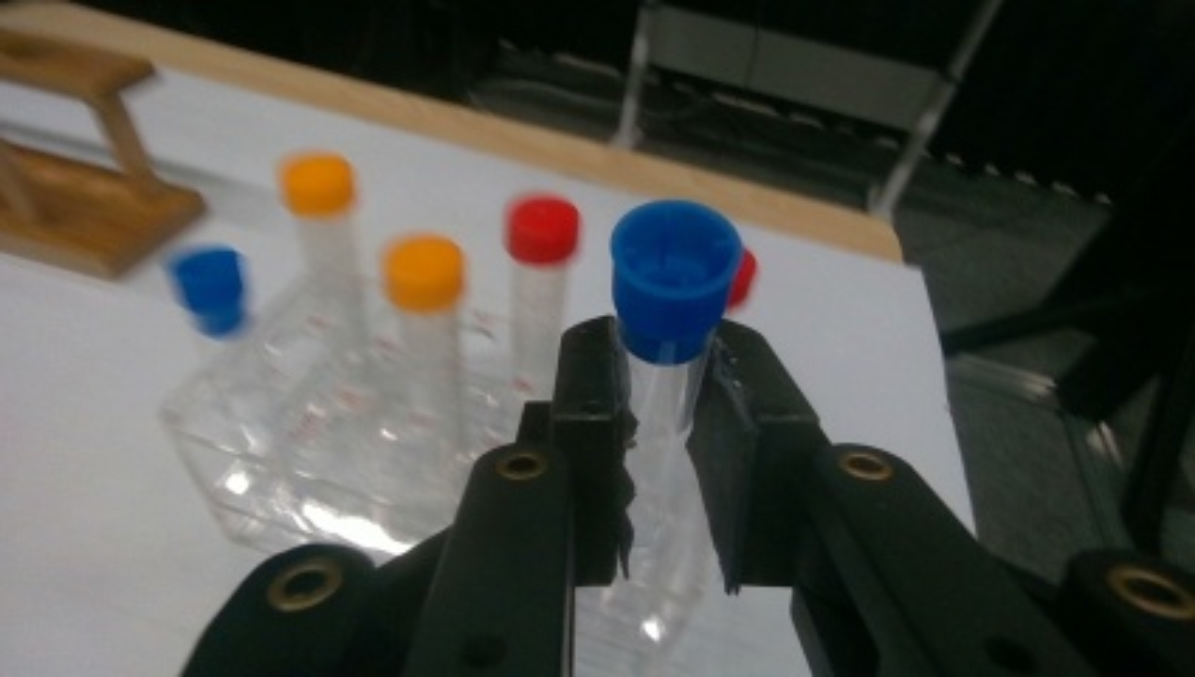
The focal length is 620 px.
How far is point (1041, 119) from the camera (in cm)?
184.4
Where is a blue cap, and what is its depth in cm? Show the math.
Pixel: (675, 244)
Edge pixels: (676, 201), (676, 362)
Size in pixels = 362 - 201 = 161 px
Real size ~ 2.0 cm
Distance from the camera = focal length * real size / size in pixels = 620 * 2.0 / 161 = 7.7 cm
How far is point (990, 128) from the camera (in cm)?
190.2
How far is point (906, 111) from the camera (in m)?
1.55
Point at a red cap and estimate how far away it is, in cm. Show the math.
Pixel: (542, 218)
Edge pixels: (508, 229), (576, 229)
Size in pixels = 576 - 508 = 68 px
Real size ~ 1.8 cm
Distance from the camera = focal length * real size / size in pixels = 620 * 1.8 / 68 = 16.4 cm
